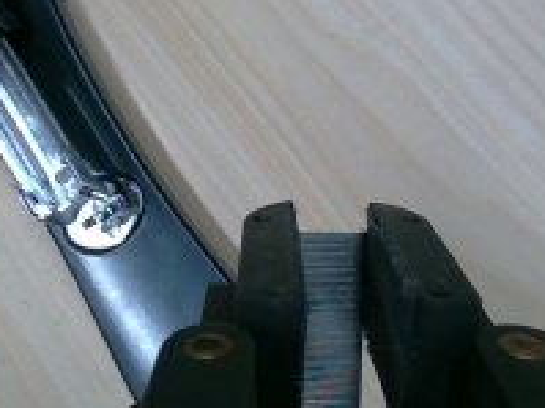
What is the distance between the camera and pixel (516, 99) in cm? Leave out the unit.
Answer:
19.8
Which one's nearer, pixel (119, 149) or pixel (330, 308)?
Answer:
pixel (330, 308)
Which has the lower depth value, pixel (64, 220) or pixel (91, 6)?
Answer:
pixel (64, 220)
